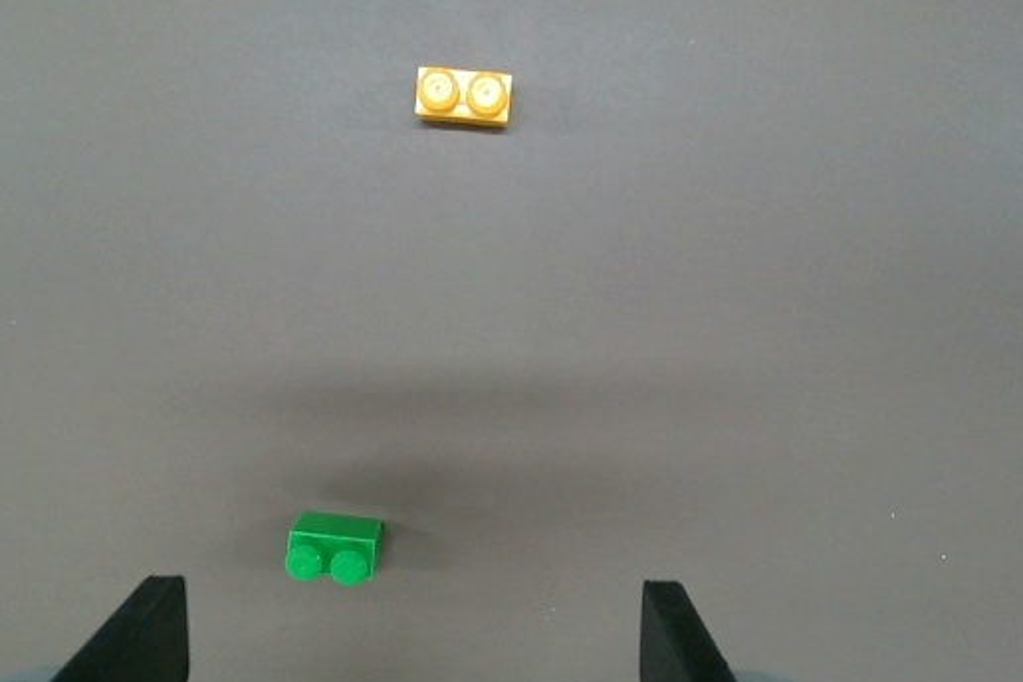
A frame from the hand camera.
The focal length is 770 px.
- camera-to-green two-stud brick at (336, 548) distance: 21.5 inches
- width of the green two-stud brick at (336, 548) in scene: 2.5 inches
